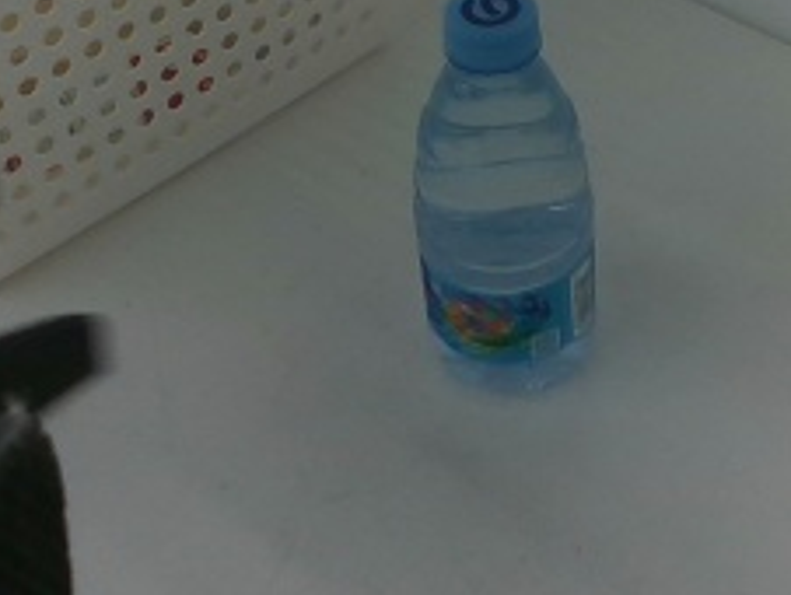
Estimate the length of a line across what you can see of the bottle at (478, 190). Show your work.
True size ≈ 6.0 cm
Endpoints: (413, 197), (584, 180)
Size in pixels = √((584 − 413)² + (197 − 180)²) = 172 px
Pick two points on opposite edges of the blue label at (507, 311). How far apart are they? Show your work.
True size ≈ 6.0 cm
Endpoints: (430, 318), (594, 304)
Size in pixels = √((594 − 430)² + (318 − 304)²) = 165 px
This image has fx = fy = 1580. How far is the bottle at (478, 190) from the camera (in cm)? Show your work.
Distance from the camera = focal length × true size / size in pixels = 1580 × 6.0 / 172 = 55.1 cm
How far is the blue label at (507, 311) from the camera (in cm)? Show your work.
Distance from the camera = focal length × true size / size in pixels = 1580 × 6.0 / 165 = 57.5 cm
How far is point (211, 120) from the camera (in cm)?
69.7
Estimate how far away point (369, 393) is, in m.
0.60
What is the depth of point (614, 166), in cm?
68.6
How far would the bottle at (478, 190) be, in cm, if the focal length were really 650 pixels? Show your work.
Distance from the camera = focal length × true size / size in pixels = 650 × 6.0 / 172 = 22.7 cm
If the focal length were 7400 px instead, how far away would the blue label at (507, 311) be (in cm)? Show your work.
Distance from the camera = focal length × true size / size in pixels = 7400 × 6.0 / 165 = 269.1 cm
